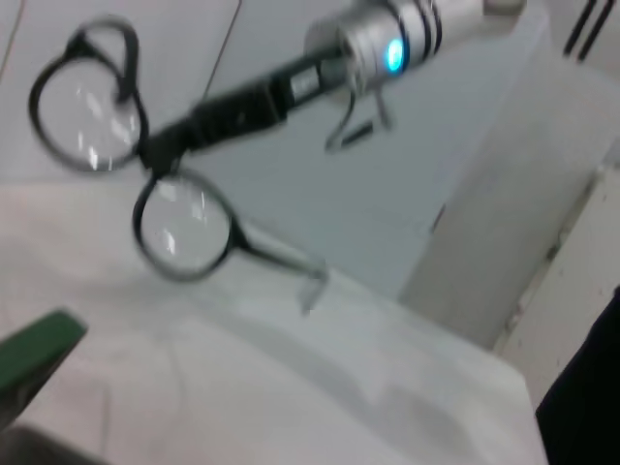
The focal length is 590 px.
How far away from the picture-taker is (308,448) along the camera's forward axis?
15.85 inches

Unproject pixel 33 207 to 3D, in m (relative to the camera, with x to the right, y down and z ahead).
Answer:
(-0.253, -0.026, 0.557)

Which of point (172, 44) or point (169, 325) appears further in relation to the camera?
point (172, 44)

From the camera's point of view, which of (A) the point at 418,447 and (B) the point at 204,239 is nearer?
(A) the point at 418,447

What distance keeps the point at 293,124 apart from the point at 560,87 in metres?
0.985

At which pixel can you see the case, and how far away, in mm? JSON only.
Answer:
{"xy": [35, 344], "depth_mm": 235}

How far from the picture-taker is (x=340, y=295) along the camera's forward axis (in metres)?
0.748

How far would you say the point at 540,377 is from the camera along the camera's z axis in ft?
5.517

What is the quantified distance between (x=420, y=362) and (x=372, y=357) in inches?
3.07

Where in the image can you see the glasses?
(184,228)

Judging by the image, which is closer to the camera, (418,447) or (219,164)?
(418,447)

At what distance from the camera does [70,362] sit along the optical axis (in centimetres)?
36.9

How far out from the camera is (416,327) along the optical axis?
0.762 meters

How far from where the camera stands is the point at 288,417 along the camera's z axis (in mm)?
427

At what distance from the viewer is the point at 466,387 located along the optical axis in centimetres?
64.4

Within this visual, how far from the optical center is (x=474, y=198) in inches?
61.63

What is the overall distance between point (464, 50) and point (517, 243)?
3.322 ft

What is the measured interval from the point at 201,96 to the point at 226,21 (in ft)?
0.360

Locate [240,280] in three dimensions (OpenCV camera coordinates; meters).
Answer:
(-0.068, 0.049, 0.639)
